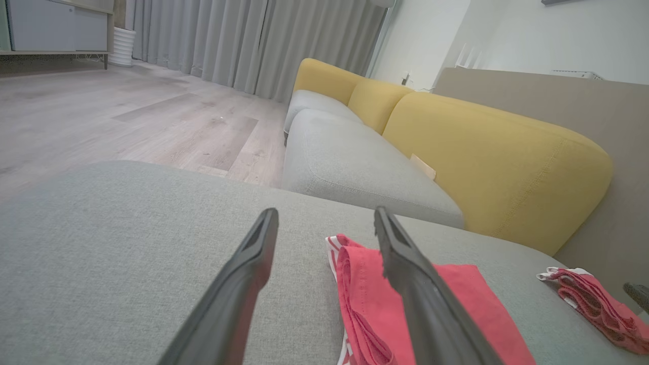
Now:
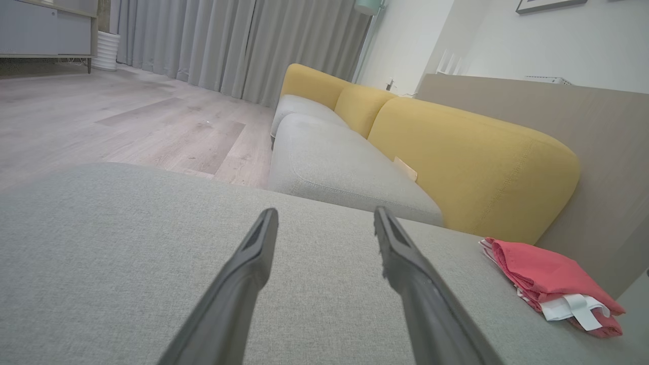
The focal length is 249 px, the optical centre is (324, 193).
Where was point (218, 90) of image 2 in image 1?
[231, 85]
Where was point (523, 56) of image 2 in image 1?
[548, 48]
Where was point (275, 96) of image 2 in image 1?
[288, 91]
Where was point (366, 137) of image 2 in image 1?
[381, 133]
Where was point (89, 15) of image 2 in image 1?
[106, 11]
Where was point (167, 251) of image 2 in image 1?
[183, 258]
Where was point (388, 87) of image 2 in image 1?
[404, 81]
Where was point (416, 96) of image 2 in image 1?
[433, 91]
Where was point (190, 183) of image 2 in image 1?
[206, 183]
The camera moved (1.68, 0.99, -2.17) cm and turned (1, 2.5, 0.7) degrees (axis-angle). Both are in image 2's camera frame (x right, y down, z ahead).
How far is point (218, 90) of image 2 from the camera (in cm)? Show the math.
Same point in image 1: (231, 85)
Lens distortion: small
Without the rotation = (231, 85) rotated by (-1, -2.5, -0.7) degrees = (218, 90)
Disparity in x = 218 - 218 = 0 px, too small to triangulate
Estimated depth ≈ 341.5 cm
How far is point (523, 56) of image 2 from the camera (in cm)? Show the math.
Same point in image 1: (548, 48)
Lens distortion: too large to triangulate
Estimated depth ≈ 136.6 cm
